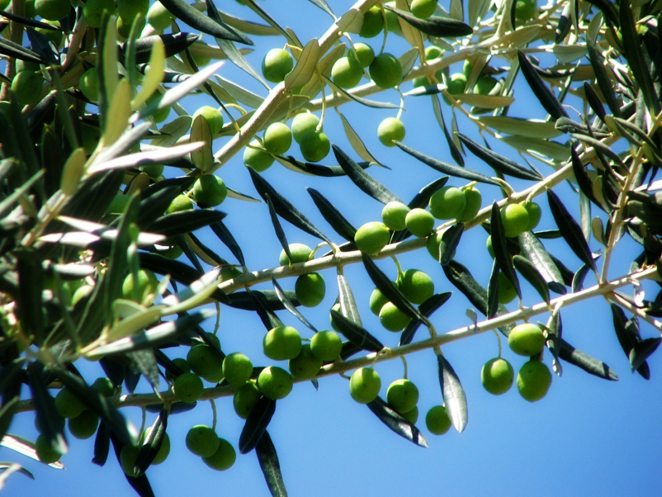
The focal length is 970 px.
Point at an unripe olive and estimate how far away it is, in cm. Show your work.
Location: (533, 380)
Opposite edges: (530, 401), (537, 360)
Span in the image = √((537 − 530)² + (401 − 360)²) = 42 px
Physical span ≈ 2.0 cm
Depth = focal length × physical span ÷ span in the image = 970 × 2.0 ÷ 42 = 46.2 cm
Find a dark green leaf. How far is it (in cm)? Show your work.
Location: (448, 167)
Opposite edges: (395, 143), (498, 185)
Span in the image = √((498 − 395)² + (185 − 143)²) = 111 px
Physical span ≈ 5.7 cm
Depth = focal length × physical span ÷ span in the image = 970 × 5.7 ÷ 111 = 49.8 cm
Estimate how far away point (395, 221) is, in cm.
49.9
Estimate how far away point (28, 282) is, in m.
0.355
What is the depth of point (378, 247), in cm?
49.1
